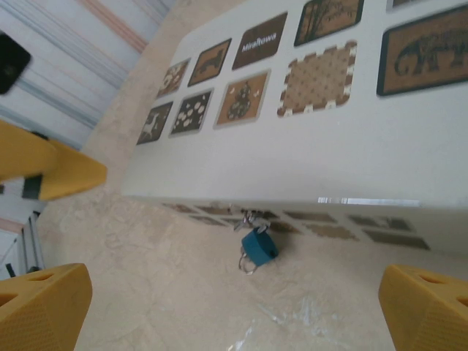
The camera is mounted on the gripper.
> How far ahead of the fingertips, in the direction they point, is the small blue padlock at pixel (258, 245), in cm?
8.7
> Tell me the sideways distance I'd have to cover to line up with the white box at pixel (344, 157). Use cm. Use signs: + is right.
+4.5
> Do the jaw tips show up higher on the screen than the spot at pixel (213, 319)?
yes
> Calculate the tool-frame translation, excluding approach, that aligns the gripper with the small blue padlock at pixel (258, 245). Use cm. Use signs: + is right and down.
[+1.6, +6.1]
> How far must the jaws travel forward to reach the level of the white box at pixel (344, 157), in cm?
4.1
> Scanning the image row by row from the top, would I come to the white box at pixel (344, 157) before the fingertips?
yes
